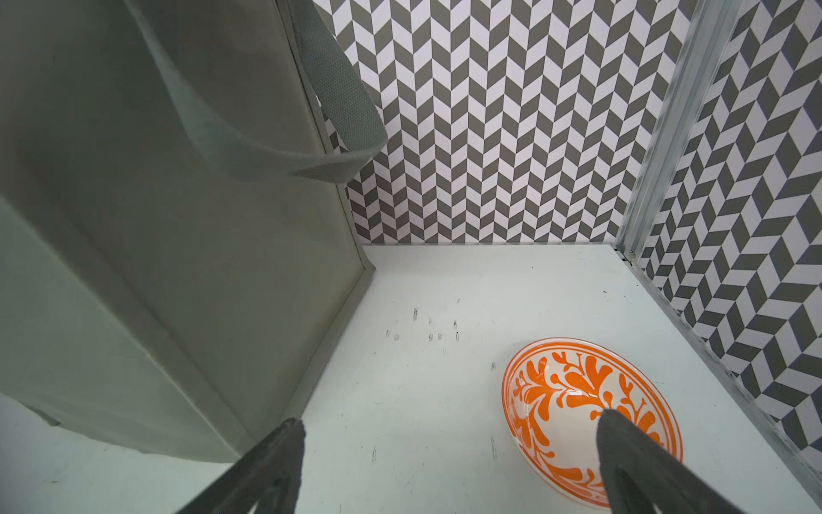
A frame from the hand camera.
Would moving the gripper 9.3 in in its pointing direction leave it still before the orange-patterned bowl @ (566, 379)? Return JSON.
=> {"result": false}
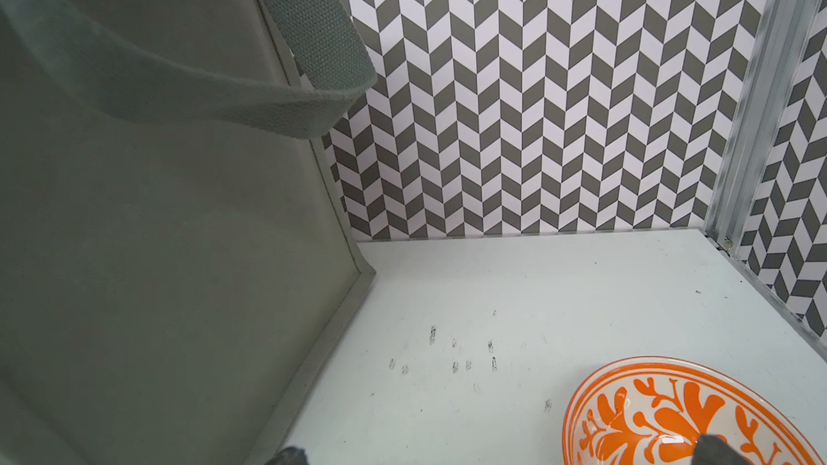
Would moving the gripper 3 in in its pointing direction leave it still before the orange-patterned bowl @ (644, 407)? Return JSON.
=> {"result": true}
